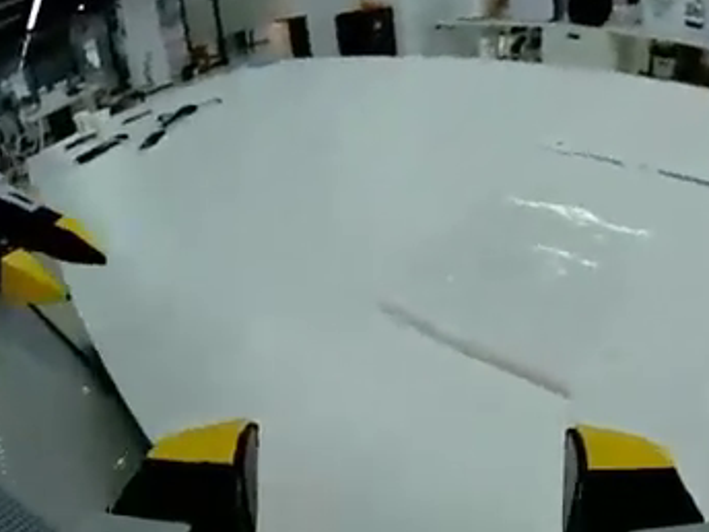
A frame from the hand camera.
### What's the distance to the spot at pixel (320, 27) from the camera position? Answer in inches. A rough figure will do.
122

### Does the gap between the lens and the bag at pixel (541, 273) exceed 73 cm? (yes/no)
no

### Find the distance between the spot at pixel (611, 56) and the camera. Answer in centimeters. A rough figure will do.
193

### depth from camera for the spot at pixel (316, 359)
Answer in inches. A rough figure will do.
12

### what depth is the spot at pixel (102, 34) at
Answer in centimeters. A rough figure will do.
474

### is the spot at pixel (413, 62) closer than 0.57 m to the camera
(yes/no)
no

